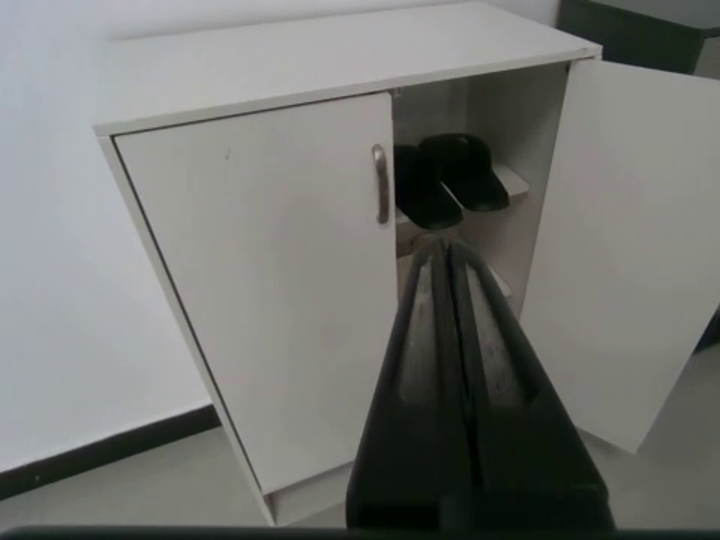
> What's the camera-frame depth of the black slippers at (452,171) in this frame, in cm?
Depth: 65.4 cm.
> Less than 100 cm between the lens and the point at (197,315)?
yes
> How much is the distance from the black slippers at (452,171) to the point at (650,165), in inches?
9.7 in or so.
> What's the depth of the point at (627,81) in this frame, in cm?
About 45.6 cm from the camera.
